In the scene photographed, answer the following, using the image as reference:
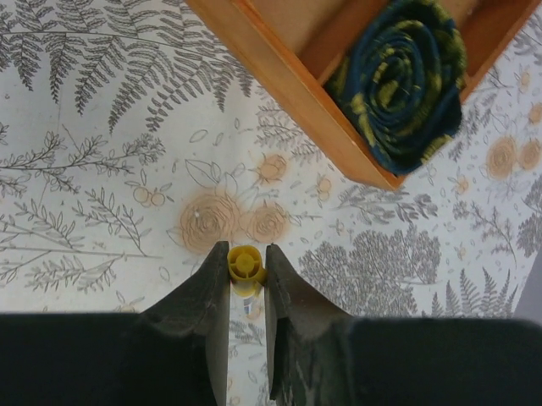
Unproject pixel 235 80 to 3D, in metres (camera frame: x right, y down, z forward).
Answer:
(-0.023, -0.075, 0.226)

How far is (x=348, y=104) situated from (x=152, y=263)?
0.15 metres

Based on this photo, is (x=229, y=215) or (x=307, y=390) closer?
(x=307, y=390)

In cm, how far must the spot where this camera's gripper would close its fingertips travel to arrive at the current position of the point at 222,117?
10.9

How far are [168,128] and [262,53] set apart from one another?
69 mm

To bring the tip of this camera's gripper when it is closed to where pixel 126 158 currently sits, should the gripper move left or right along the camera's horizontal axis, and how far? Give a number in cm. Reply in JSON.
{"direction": "left", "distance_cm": 7.4}

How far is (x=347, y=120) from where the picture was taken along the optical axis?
0.688 feet

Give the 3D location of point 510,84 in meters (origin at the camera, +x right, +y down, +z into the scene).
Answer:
(0.209, -0.104, 0.332)

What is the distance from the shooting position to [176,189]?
22.5 centimetres

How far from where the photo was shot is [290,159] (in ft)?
0.84

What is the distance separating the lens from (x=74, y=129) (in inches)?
7.63

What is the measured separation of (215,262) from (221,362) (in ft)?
0.11

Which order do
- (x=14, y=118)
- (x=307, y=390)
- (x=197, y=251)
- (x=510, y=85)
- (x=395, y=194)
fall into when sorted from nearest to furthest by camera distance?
(x=307, y=390)
(x=14, y=118)
(x=197, y=251)
(x=395, y=194)
(x=510, y=85)

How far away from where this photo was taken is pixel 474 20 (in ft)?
0.92

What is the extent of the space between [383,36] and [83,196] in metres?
0.19

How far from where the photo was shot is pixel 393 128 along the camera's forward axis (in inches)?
9.37

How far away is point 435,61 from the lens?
0.23 meters

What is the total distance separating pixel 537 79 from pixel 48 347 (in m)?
0.43

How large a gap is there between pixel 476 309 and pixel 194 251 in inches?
12.22

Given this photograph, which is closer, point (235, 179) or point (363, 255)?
point (235, 179)

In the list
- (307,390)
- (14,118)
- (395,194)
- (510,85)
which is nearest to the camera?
(307,390)

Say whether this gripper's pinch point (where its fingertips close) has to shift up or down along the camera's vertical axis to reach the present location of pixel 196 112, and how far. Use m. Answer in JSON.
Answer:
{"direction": "up", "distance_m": 0.074}

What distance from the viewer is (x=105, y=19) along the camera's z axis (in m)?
0.19

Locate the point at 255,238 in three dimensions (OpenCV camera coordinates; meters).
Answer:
(-0.011, 0.025, 0.257)

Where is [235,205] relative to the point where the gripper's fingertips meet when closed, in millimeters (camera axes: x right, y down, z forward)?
(-15, -17, 96)

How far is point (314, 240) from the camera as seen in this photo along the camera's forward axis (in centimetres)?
27.9

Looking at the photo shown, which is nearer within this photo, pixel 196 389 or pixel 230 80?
pixel 196 389
